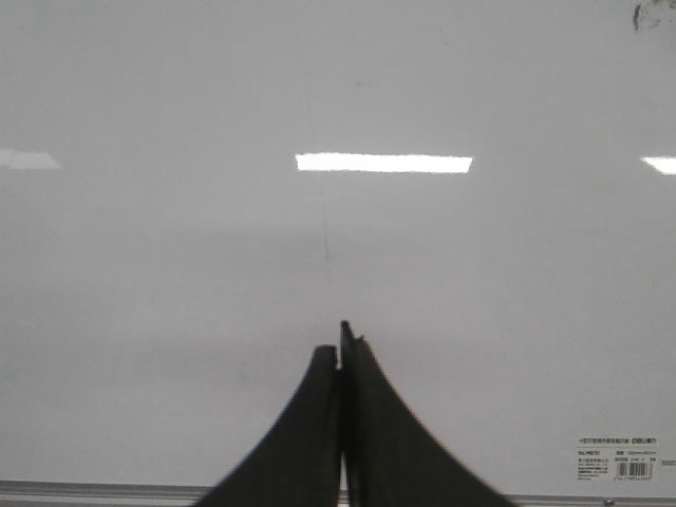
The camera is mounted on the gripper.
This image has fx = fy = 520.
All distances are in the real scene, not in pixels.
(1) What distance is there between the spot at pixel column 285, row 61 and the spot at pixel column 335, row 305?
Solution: approx. 147 mm
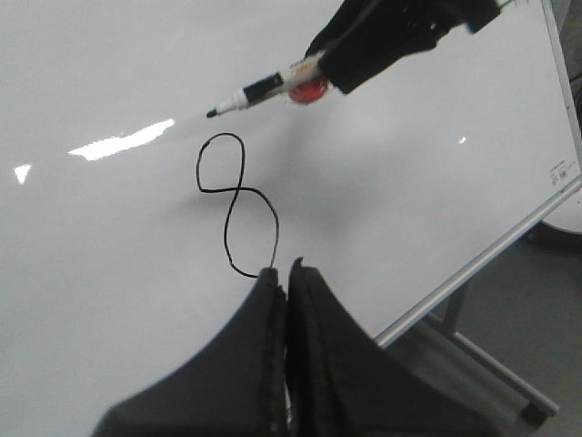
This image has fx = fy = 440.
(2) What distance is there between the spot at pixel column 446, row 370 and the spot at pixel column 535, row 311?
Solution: approx. 373 mm
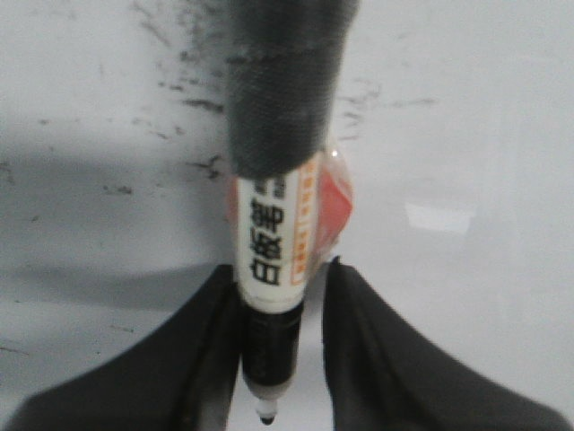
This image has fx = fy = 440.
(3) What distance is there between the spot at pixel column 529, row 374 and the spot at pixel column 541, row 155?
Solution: approx. 100 mm
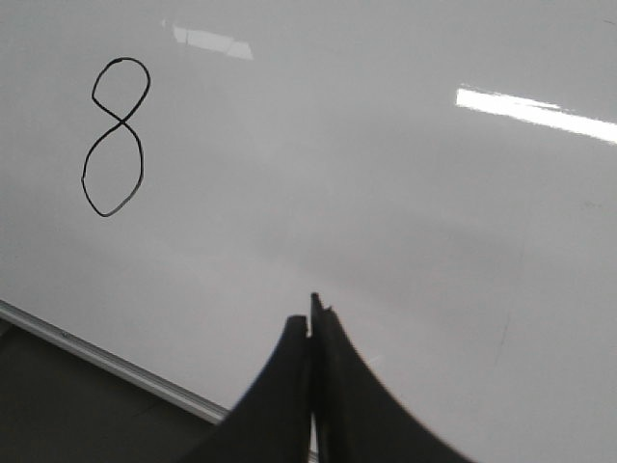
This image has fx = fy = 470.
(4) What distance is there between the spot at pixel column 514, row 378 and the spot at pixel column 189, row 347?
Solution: approx. 259 mm
